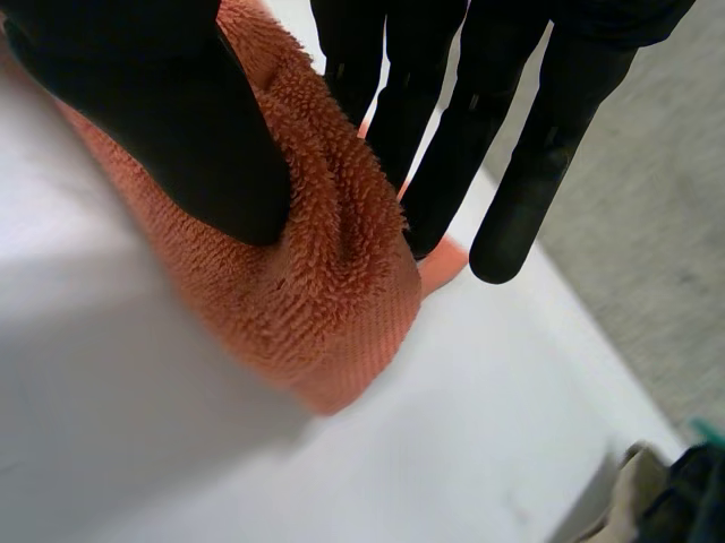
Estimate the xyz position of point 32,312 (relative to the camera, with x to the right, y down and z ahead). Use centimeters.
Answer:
(-8.4, 1.2, 11.4)

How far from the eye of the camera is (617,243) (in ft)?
1.690

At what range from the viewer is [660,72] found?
46.8 centimetres

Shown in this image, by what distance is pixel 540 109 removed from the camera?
11.5 centimetres

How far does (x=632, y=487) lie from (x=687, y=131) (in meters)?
0.398

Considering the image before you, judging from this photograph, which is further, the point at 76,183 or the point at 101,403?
the point at 76,183

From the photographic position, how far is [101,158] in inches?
5.87

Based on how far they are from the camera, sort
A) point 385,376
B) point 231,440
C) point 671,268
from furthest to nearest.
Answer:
point 671,268, point 385,376, point 231,440

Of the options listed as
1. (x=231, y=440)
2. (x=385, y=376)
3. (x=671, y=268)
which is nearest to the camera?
(x=231, y=440)

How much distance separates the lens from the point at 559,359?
0.365 meters

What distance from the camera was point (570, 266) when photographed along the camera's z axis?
0.547 metres

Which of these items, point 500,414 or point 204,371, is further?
point 500,414

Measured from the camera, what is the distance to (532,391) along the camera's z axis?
292 mm

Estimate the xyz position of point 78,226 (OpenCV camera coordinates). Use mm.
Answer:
(-87, -13, 137)

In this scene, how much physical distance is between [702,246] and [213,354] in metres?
0.528

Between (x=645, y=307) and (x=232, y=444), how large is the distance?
1.724ft

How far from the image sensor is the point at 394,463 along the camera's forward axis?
17.1cm

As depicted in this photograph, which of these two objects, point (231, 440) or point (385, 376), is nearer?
point (231, 440)

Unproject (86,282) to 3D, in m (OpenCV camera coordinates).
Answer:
(-0.079, 0.004, 0.129)

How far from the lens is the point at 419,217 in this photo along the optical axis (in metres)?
0.140

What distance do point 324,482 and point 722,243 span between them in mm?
510

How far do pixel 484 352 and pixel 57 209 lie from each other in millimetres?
233

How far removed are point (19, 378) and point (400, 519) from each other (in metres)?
0.126
